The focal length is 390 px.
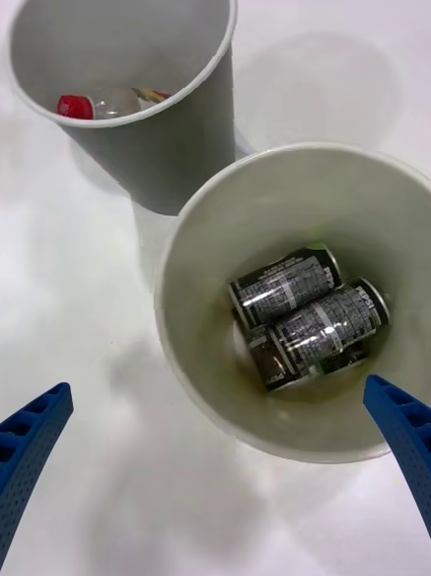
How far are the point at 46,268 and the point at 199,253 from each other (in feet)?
1.001

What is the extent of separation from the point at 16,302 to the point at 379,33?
2.080 ft

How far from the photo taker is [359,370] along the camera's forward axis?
1.250ft

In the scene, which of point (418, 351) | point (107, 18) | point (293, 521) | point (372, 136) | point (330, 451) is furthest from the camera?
point (372, 136)

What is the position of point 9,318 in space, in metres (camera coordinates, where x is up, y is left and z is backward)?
(-0.041, 0.275, -0.516)

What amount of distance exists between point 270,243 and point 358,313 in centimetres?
11.3

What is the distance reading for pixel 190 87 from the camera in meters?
0.287

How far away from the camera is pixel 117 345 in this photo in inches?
19.19

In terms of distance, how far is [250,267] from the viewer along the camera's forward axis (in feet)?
1.357

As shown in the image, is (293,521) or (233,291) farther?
(293,521)

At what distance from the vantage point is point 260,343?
0.368 m

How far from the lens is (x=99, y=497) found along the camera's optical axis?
1.465 feet

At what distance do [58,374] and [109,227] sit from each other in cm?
20.3

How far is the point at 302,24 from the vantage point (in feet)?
1.849

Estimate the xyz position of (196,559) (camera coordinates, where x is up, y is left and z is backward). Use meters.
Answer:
(-0.292, 0.020, -0.418)

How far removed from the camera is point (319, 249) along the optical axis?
1.207 ft

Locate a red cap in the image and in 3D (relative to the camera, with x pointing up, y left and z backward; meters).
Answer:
(75, 106), at (0.181, 0.139, -0.380)

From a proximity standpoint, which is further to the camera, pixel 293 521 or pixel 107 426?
pixel 107 426
